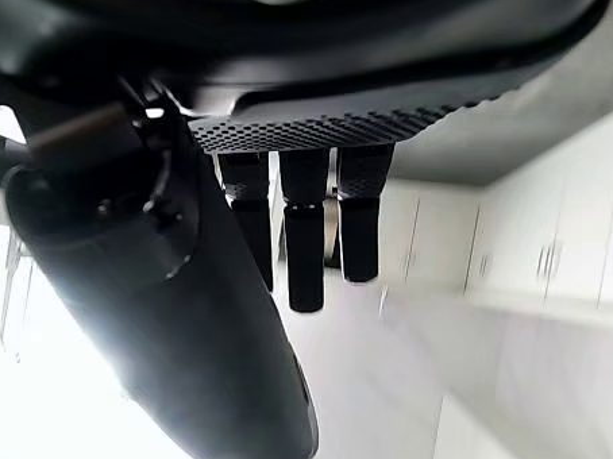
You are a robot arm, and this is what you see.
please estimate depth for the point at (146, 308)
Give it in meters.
~0.068 m.

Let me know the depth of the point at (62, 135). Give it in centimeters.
~5.8 cm.

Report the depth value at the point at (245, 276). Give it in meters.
~0.079 m.

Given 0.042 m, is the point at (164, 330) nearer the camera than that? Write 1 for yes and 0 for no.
0

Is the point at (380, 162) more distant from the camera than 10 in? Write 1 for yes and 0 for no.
0

